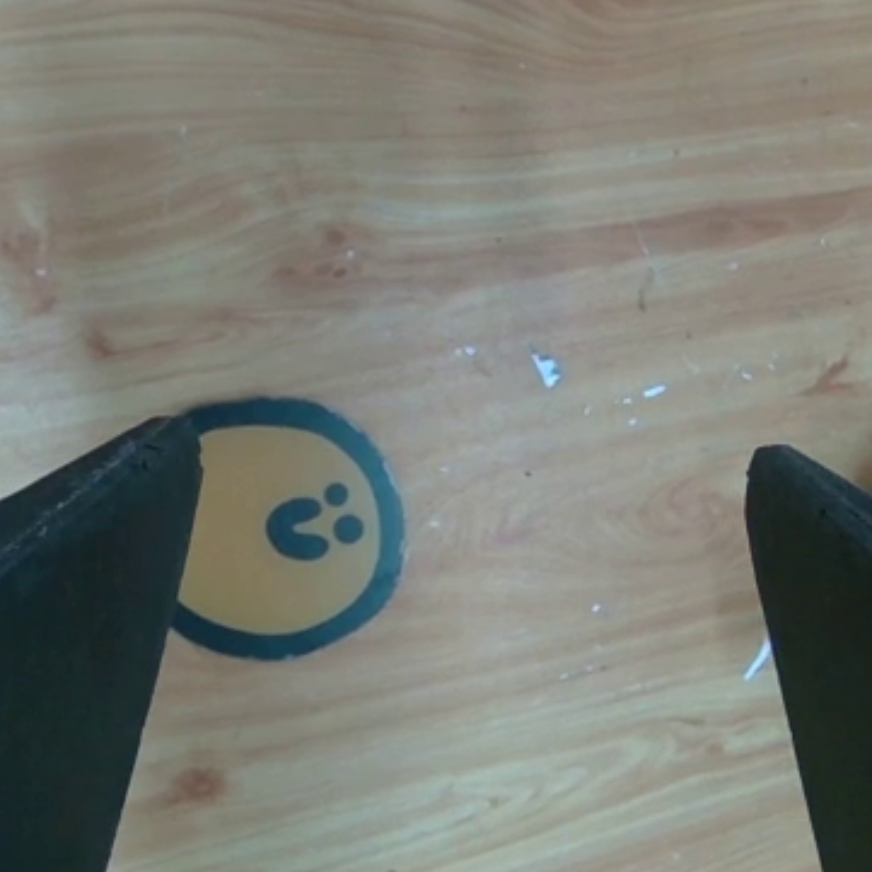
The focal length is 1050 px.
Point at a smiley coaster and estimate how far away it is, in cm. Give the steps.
Position in the image: (288, 583)
Opposite edges: (283, 658), (302, 402)
Span in pixels = √((302 - 283)² + (658 - 402)²) = 257 px
Actual span ≈ 8.2 cm
Distance = focal length · actual span / span in pixels = 1050 · 8.2 / 257 = 33.5 cm
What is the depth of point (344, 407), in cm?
33.5
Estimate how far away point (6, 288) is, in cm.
30.1
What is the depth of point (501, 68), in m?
0.347
